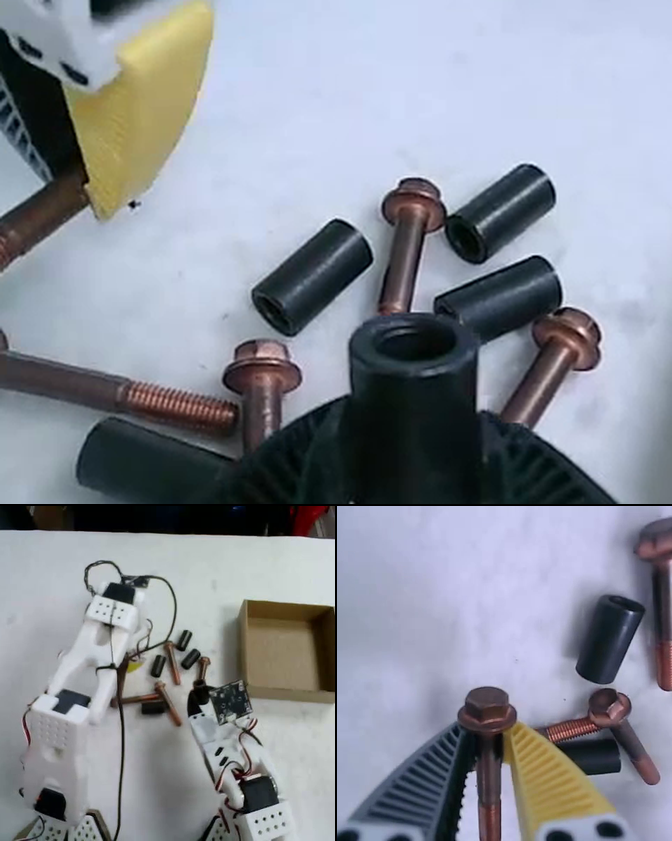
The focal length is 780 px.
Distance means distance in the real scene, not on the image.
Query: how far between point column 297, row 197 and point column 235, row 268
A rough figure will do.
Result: ~4 cm
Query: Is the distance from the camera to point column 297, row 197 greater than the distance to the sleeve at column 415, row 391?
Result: Yes
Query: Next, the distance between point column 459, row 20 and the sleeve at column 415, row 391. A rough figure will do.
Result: ~25 cm
